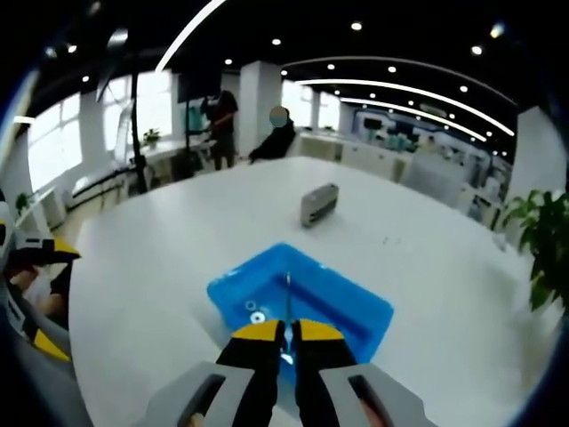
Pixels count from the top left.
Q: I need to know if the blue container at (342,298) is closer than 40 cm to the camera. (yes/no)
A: Yes
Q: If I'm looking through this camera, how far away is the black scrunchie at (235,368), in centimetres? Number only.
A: No black scrunchie in this image
